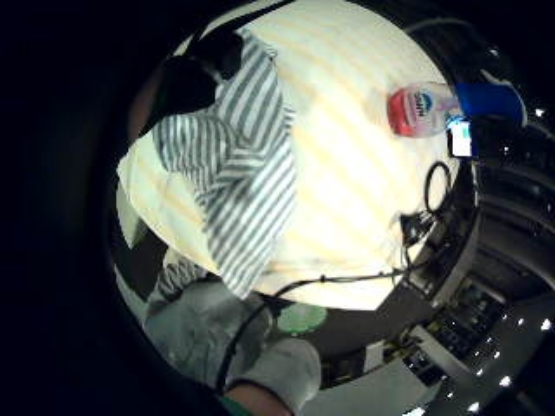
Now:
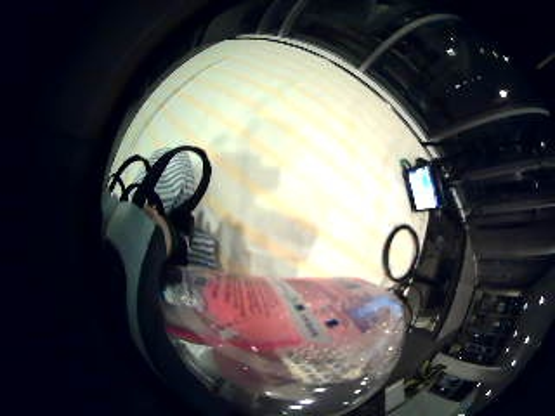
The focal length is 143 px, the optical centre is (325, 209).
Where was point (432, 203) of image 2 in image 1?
[467, 152]
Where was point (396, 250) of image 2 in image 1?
[434, 181]
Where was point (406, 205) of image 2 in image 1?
[445, 147]
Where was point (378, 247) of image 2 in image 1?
[425, 170]
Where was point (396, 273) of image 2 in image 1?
[430, 201]
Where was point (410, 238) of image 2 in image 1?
[444, 178]
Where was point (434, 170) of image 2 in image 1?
[472, 129]
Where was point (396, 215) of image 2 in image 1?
[438, 151]
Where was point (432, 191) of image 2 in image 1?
[469, 141]
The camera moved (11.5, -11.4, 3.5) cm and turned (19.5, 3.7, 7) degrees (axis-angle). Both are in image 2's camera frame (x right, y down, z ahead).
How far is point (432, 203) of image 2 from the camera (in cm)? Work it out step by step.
Match in image 1: (467, 152)
Lens distortion: too large to triangulate
Depth by eye ≈ 31.6 cm
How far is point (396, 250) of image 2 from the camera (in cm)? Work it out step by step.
Match in image 1: (434, 181)
Lens distortion: too large to triangulate
Depth by eye ≈ 34.9 cm
